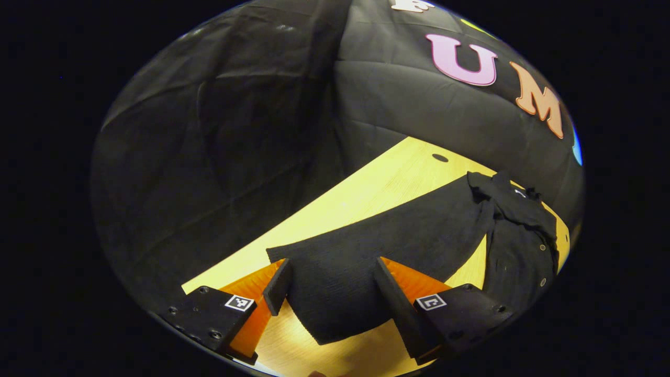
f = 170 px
Question: If I'm looking through this camera, how far away is point (441, 86)?
Answer: Roughly 40.8 cm.

Question: In this picture, how far from the camera is point (230, 241)?
Answer: Roughly 43.7 cm.

Question: What distance is there between point (445, 114) and the yellow wooden table at (377, 183)?
Answer: Roughly 47.8 cm.

Question: Please tell me the depth of the yellow wooden table at (377, 183) as seen from the camera.
Answer: Roughly 32.1 cm.

